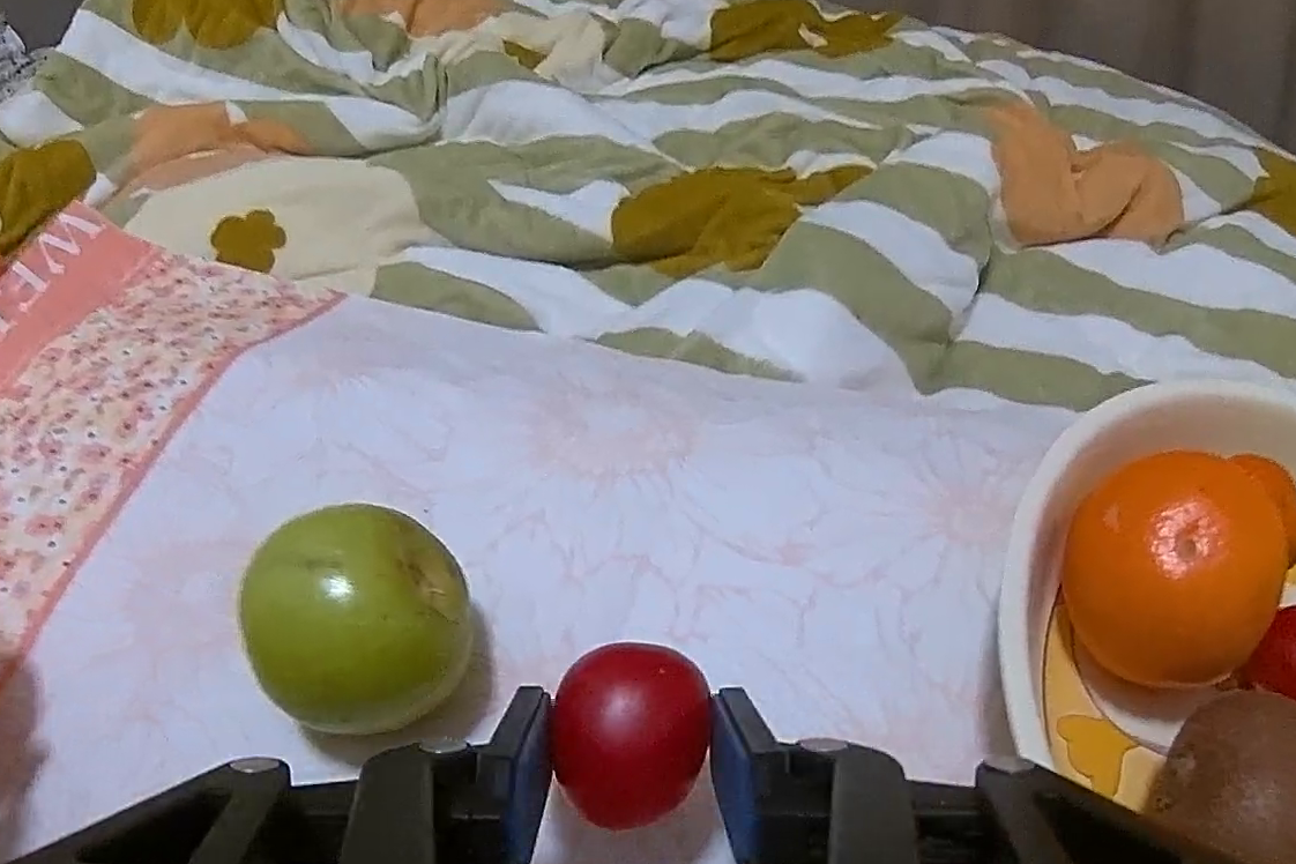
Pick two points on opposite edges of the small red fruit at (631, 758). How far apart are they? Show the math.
Actual size ≈ 3.0 cm
Opposite edges: (631, 642), (631, 828)
Apparent size = 828 - 642 = 186 px
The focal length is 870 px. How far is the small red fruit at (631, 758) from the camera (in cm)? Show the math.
Depth = focal length * actual size / apparent size = 870 * 3.0 / 186 = 14.0 cm
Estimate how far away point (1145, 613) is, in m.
0.165
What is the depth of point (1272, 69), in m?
0.907
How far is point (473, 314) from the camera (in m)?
0.590
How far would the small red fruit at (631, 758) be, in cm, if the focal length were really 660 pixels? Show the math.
Depth = focal length * actual size / apparent size = 660 * 3.0 / 186 = 10.6 cm
